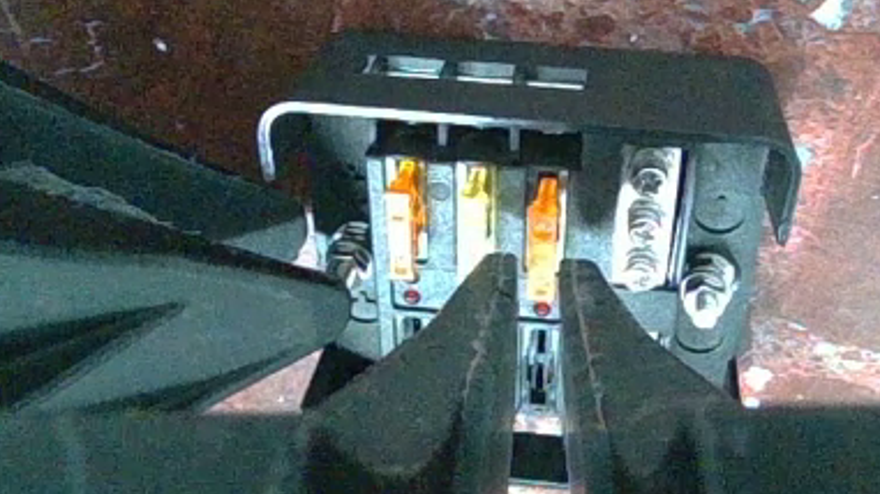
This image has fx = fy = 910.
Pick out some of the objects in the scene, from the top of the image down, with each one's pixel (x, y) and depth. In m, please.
1. round metal object: [650, 169]; 0.149 m
2. yellow blade fuse: [476, 190]; 0.153 m
3. yellow blade fuse: [403, 197]; 0.151 m
4. yellow blade fuse: [543, 211]; 0.154 m
5. round metal object: [645, 215]; 0.155 m
6. round metal object: [643, 271]; 0.161 m
7. round metal object: [707, 287]; 0.165 m

